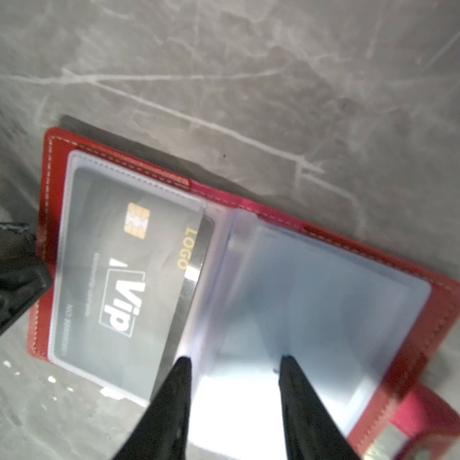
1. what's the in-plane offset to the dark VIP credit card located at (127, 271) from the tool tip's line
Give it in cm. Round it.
Left: 4 centimetres; up: 2 centimetres
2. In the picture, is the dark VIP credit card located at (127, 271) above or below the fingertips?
Above
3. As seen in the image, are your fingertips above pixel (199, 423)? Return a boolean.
True
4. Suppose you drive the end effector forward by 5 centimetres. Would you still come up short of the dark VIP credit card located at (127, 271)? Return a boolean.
False
